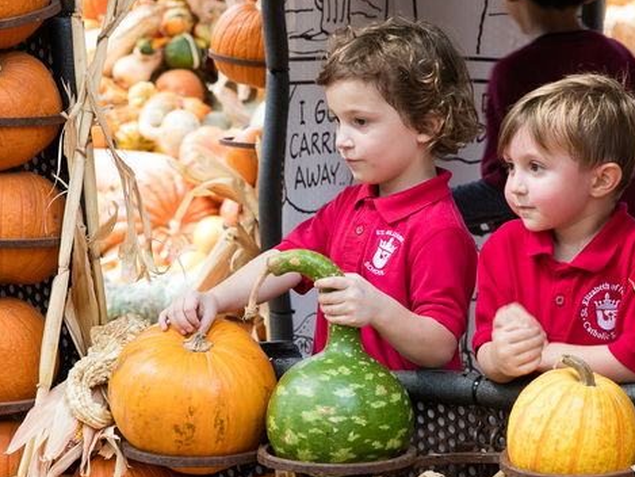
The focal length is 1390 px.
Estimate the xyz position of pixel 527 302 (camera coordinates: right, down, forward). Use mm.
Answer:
(470, 144, 3112)

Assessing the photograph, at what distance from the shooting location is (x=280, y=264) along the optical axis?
9.69 feet

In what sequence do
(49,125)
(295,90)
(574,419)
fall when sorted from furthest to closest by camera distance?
(295,90) > (49,125) > (574,419)

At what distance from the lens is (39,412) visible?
10.5ft

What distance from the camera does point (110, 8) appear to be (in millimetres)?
3394

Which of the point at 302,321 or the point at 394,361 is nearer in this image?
the point at 394,361

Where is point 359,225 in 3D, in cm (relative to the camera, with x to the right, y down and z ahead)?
(10, -3, 340)

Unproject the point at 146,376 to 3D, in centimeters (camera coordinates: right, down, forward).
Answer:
(-36, 29, 293)

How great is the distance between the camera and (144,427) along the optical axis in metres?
2.94

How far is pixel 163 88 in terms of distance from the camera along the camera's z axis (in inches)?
335

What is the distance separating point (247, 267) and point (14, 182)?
59 centimetres

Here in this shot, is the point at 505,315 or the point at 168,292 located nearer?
the point at 505,315

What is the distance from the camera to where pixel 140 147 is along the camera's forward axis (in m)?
8.24

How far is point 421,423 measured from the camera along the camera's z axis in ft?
10.0

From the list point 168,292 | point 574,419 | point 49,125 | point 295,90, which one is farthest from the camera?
point 168,292

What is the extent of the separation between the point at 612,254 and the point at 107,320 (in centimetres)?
123

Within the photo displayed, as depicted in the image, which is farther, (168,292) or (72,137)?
(168,292)

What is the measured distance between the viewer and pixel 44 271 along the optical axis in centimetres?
329

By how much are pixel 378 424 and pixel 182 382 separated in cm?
42

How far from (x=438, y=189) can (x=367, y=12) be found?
177 centimetres

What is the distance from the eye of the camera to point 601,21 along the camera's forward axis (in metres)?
5.47

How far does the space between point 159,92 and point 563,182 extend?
18.4 feet

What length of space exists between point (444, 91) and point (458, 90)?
7 centimetres
